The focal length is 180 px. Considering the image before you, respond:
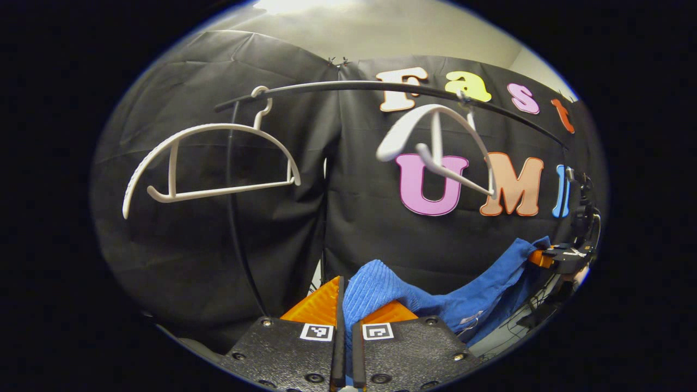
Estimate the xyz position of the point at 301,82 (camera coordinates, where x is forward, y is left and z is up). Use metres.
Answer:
(0.626, 0.222, 0.622)

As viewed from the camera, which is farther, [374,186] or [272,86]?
[374,186]

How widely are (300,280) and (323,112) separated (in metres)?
0.966

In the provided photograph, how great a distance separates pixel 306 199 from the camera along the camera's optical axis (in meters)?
0.759

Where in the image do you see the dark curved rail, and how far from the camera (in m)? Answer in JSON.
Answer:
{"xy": [380, 87], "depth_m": 0.197}

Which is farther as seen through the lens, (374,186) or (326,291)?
(374,186)

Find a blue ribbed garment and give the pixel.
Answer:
(414,296)

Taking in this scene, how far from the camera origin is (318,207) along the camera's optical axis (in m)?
0.852

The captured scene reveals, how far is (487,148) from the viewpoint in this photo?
19.90 inches

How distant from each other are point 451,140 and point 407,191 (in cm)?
31.7

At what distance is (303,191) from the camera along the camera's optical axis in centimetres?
72.6

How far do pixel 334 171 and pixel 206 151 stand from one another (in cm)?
65.0

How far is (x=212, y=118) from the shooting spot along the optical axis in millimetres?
333

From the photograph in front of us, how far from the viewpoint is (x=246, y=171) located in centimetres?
48.5

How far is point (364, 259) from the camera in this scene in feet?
2.832

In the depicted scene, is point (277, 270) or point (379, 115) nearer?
point (277, 270)

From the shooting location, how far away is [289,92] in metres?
0.204

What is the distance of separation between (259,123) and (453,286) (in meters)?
0.978

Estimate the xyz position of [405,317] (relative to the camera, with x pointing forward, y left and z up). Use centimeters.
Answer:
(7.6, -3.4, -7.9)
